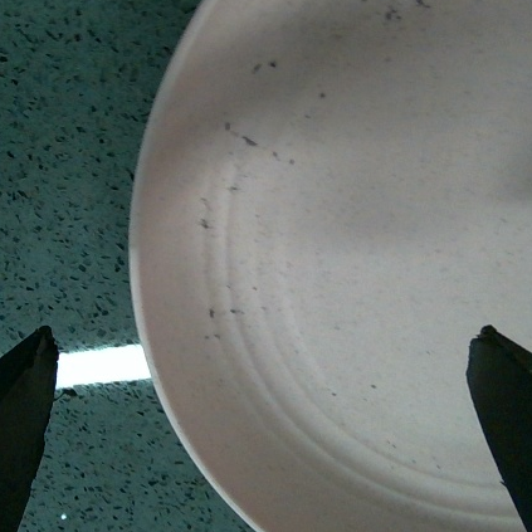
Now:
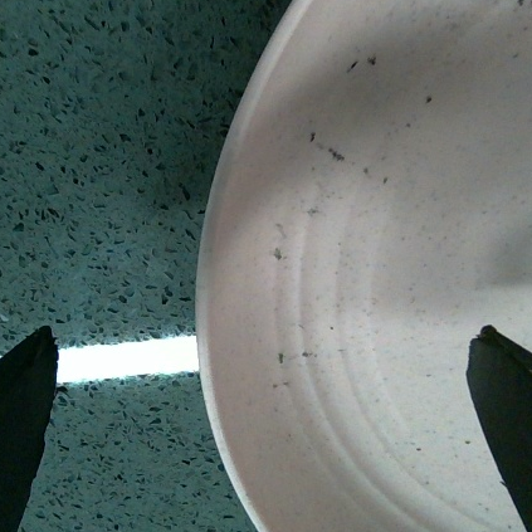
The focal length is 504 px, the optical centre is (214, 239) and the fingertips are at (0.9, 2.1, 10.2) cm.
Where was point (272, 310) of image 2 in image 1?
[202, 271]
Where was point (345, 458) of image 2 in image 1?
[271, 402]
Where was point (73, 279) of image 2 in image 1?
[40, 252]
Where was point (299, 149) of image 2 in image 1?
[217, 136]
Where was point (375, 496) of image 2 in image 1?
[299, 436]
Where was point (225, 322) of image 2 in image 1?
[158, 278]
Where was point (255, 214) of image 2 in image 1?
[181, 189]
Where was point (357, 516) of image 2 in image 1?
[282, 452]
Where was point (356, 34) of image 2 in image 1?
[258, 42]
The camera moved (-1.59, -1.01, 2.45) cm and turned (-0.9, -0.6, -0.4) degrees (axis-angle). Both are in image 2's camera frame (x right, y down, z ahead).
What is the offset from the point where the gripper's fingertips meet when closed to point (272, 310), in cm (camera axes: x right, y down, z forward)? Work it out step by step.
Match in image 1: (202, 271)
Lens distortion: small
Without the rotation = (202, 271) rotated by (0.9, 0.6, 0.4) degrees = (207, 263)
Parallax in x = 207 - 272 = -65 px
Pixels from centre = 207 - 214 = -7 px
Depth = (focal length × move right - pixels from centre × move ahead) / parallax = (504 × (-1.59) - (-7) × 2.45) / (-65) = (-801.36 - (-17.15)) / (-65) = -784.21 / (-65) = 12.1 cm
Right of the camera = (x - centre x) × depth / focal length = (272 - 214) × 12.1 / 504 = 1.4 cm
Down from the camera = (y - centre y) × depth / focal length = (310 - 239) × 12.1 / 504 = 1.7 cm
Offset = (right, down, depth) - fingertips = (1.4, 1.7, 12.1) - (0.9, 2.1, 10.2) = (0.5, -0.4, 1.9) cm
Between the fingers? no
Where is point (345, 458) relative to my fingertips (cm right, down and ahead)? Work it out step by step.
Match in image 1: (271, 402)
Lens distortion: small
Without the rotation = (271, 402) rotated by (0.9, 0.6, 0.4) degrees = (275, 394)
Parallax in x = 275 - 345 = -70 px
Pixels from centre = 275 - 214 = 61 px
Depth = (focal length × move right - pixels from centre × move ahead) / parallax = (504 × (-1.59) - 61 × 2.45) / (-70) = (-801.36 - 149.45) / (-70) = -950.81 / (-70) = 13.6 cm
Right of the camera = (x - centre x) × depth / focal length = (345 - 214) × 13.6 / 504 = 3.5 cm
Down from the camera = (y - centre y) × depth / focal length = (458 - 239) × 13.6 / 504 = 5.9 cm
Offset = (right, down, depth) - fingertips = (3.5, 5.9, 13.6) - (0.9, 2.1, 10.2) = (2.6, 3.8, 3.4) cm
Between the fingers? no
